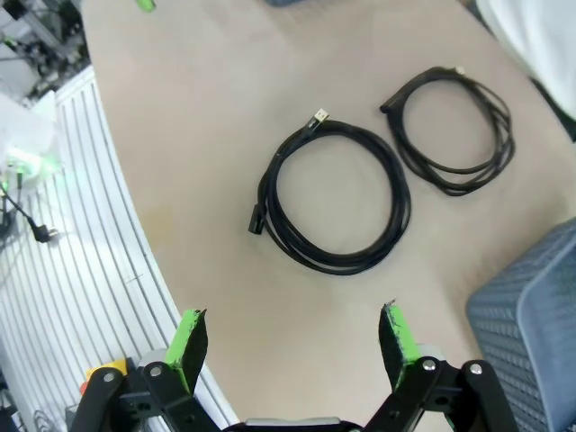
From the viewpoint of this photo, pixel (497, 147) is 13.7 inches away.
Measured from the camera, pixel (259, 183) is 14.1 inches away.
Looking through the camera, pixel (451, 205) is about 13.7 inches away.
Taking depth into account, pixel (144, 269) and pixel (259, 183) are 11.2 inches apart.
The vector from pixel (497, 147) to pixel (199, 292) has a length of 16.0 inches.
